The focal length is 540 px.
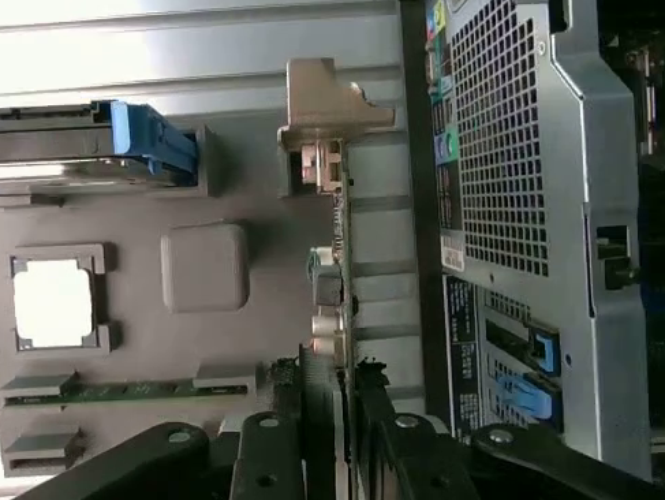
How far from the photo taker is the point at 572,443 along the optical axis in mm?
190

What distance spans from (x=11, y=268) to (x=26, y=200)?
5.1 cm

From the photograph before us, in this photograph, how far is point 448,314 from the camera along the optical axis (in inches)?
12.83

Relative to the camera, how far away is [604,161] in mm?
167

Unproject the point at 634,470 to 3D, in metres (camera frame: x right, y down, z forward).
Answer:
(0.094, 0.069, 0.176)

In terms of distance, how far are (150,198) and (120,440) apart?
0.487 ft

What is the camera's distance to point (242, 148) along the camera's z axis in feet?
1.047

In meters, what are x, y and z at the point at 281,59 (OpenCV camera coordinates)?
(-0.031, -0.116, 0.321)

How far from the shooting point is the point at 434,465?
0.093m

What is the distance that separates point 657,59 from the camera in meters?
0.319

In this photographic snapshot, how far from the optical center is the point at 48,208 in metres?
0.309

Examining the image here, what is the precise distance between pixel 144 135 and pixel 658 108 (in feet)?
0.979

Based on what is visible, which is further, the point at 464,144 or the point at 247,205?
the point at 247,205

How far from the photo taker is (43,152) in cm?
16.6

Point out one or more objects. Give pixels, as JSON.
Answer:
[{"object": "card", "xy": [333, 246]}]

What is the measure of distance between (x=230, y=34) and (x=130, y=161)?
0.563ft

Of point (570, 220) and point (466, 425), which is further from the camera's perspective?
point (466, 425)

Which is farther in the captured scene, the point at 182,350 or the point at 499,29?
the point at 182,350
